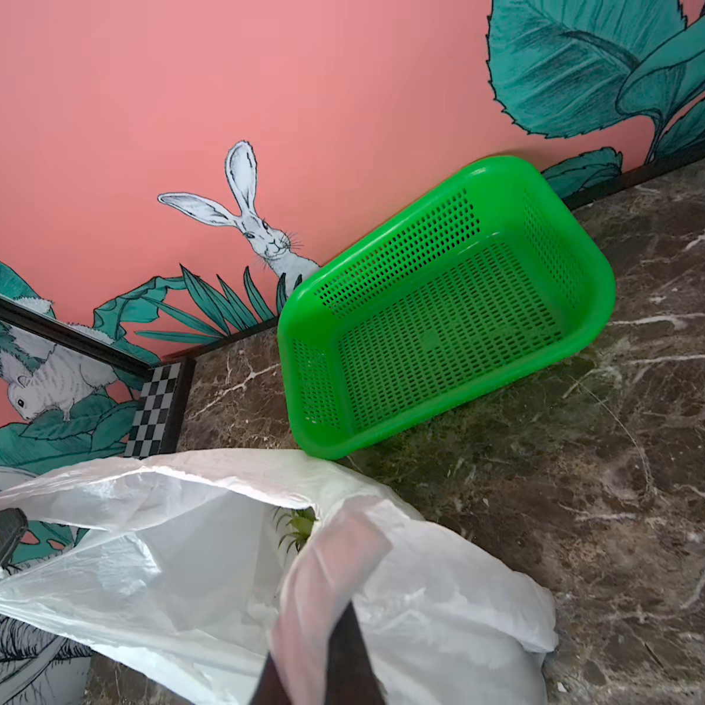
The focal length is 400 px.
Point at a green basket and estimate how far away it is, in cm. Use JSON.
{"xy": [475, 292], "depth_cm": 53.6}
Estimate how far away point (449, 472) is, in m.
0.48
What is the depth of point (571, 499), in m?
0.40
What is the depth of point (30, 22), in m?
0.40
